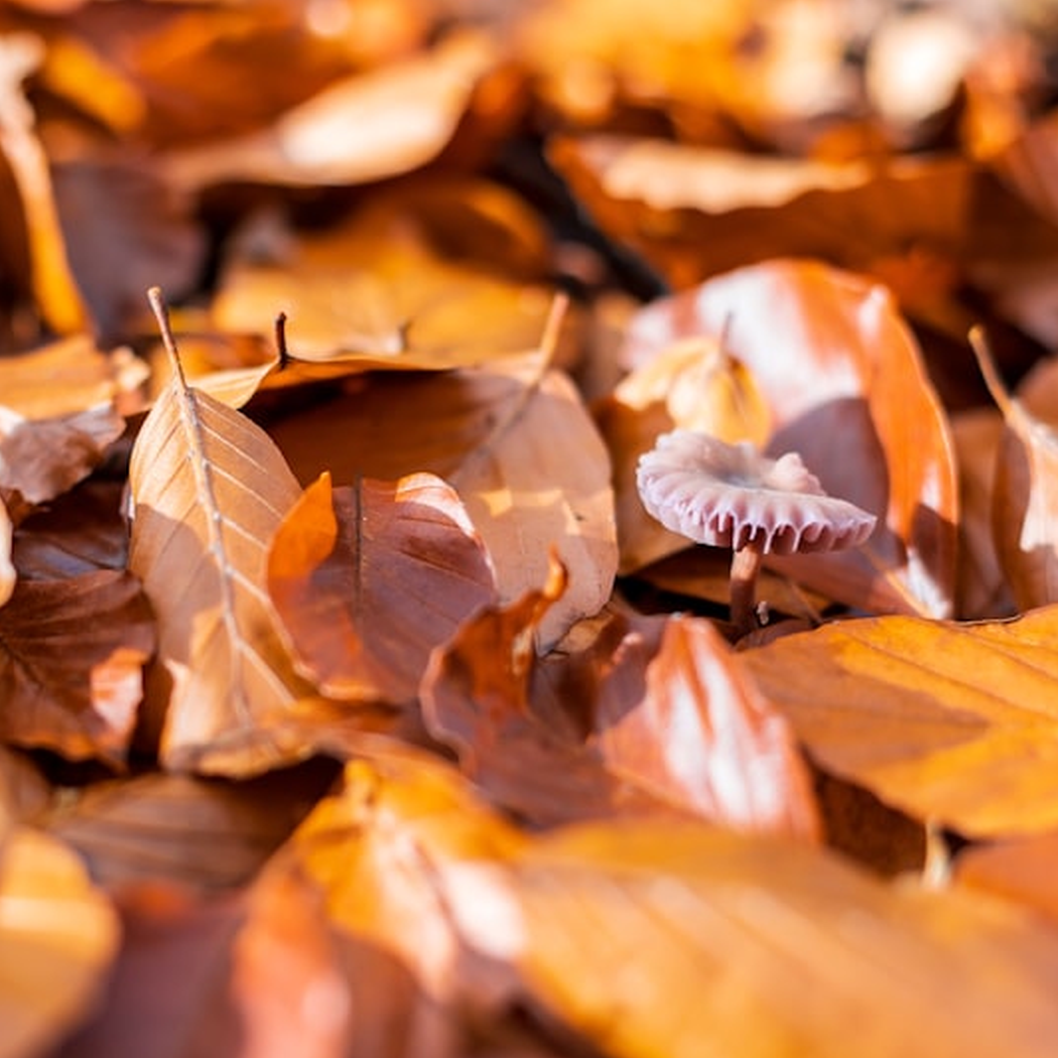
[request] Range to the small mushroom at [745, 507]? Measure in centimeters. Roughly is fine.
[reply] Approximately 23 cm.
[request] distance from camera to the orange leaf at [215, 580]? Measure in centimeters. Roughly is fine.
[reply] That's 22 cm.
[request] Estimate depth: the surface at [213, 675]. Measure in centimeters. Roughly is fine.
[reply] It's 22 cm away.
[request] Camera-to-surface at [872, 644] range? Measure in centimeters. Roughly is fine.
[reply] Around 23 cm.
[request] From the camera's point of view, is the surface at [213, 824] more than 40 cm away?
[reply] nope
[request] Looking at this photo, what's the depth of the surface at [199, 743]? Measure in centimeters. Roughly is fine.
[reply] Somewhere near 21 cm.
[request] Measure how far the small mushroom at [745, 507] and the orange leaf at [215, 580] are from each other. Measure in centimeters. Roughly is fine.
[reply] I'd say 7 cm.
